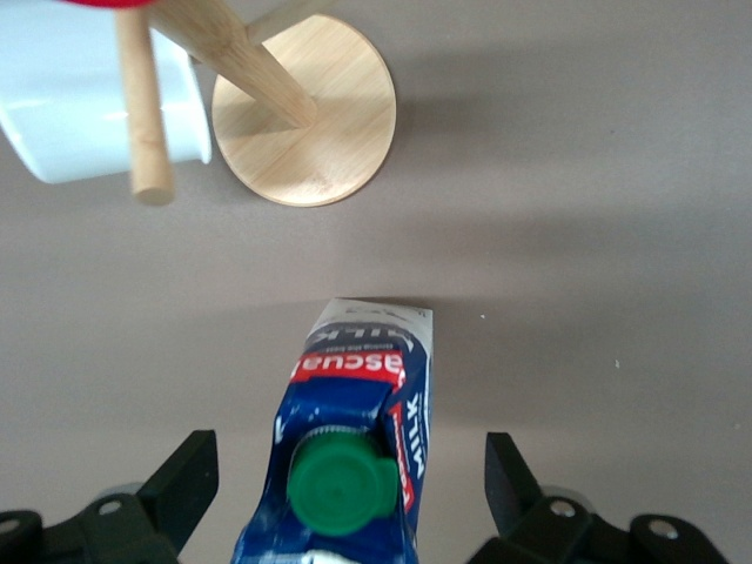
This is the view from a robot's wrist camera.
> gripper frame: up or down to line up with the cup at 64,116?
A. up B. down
A
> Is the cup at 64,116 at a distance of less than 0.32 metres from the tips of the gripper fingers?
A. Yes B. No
A
